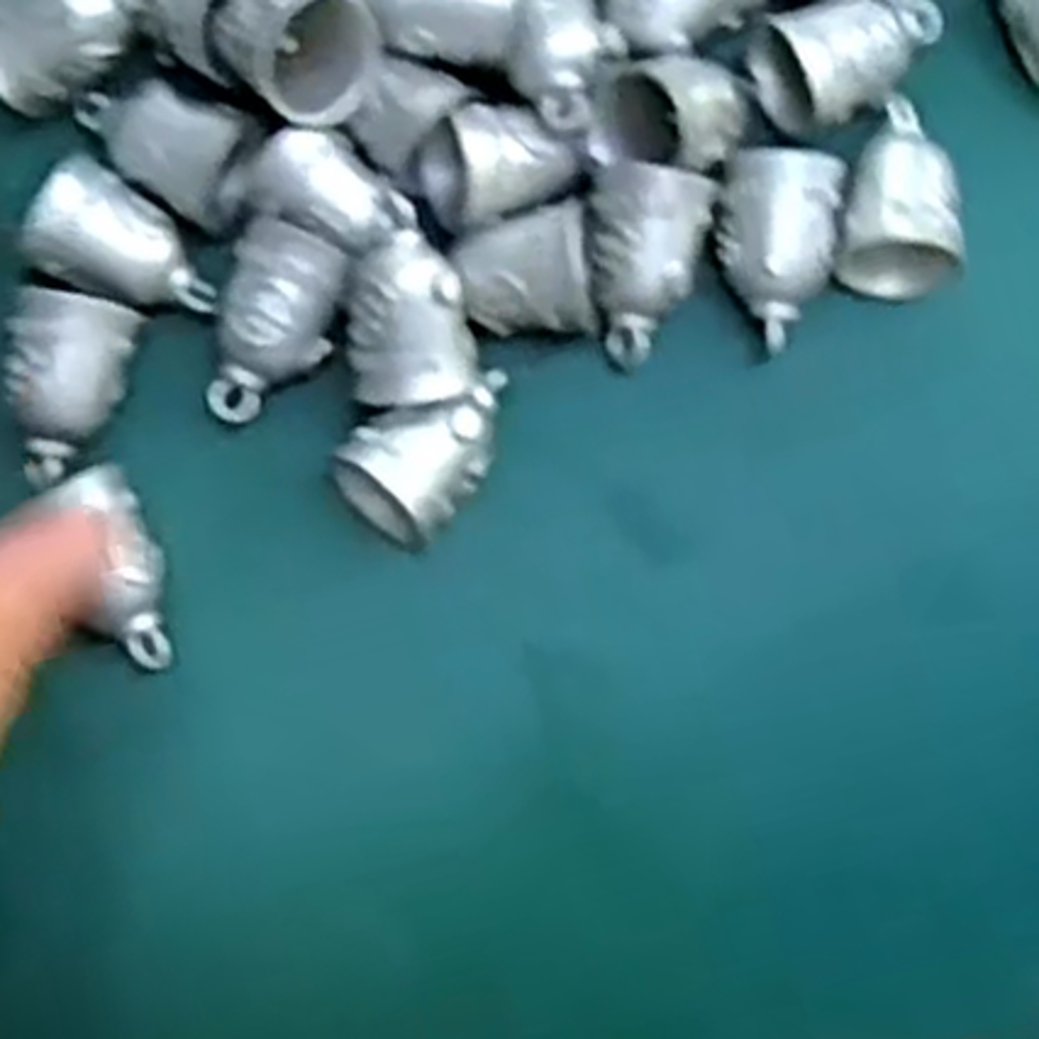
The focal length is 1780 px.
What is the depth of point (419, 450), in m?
0.33
